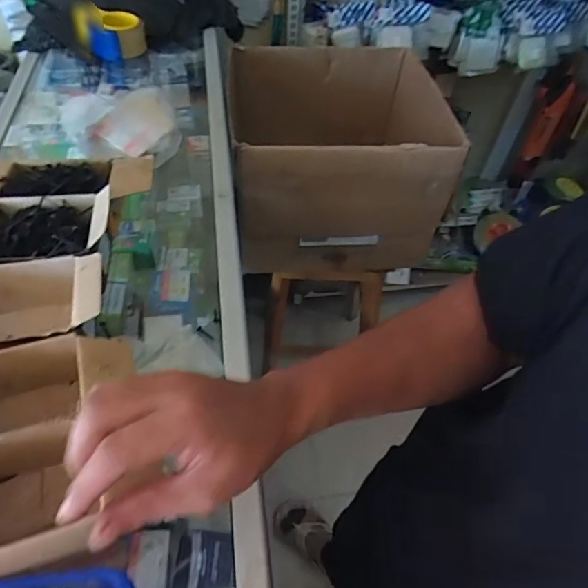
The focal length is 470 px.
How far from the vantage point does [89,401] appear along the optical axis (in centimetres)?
27.3

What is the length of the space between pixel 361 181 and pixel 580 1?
1220 millimetres

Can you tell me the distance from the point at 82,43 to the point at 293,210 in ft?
1.873

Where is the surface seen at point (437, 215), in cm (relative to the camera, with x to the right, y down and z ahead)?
(30.4, -16.7, 99.7)

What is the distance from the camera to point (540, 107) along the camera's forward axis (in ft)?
6.079

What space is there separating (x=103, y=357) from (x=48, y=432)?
76 mm

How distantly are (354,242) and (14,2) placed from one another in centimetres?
125.3

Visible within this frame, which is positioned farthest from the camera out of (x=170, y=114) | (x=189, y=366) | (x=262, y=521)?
(x=170, y=114)

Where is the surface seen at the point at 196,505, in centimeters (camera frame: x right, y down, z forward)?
(-5.8, 12.6, 28.4)

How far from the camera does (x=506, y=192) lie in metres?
2.126

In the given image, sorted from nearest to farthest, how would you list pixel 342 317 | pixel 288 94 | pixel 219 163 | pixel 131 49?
pixel 219 163
pixel 131 49
pixel 288 94
pixel 342 317

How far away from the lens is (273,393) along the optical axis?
1.116 feet

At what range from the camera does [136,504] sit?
27.2cm

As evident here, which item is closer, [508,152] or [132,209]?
[132,209]

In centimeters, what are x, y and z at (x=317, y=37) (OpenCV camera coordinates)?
(7.4, -82.3, 146.7)

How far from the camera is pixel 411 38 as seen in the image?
4.681ft

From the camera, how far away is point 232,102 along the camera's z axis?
1.202m

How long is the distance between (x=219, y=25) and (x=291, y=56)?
19.1 centimetres

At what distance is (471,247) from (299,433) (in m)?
1.943

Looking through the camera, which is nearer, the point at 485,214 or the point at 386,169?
the point at 386,169

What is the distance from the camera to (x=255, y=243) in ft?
3.261

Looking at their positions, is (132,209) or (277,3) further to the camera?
(277,3)

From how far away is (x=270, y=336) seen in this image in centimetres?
212.4
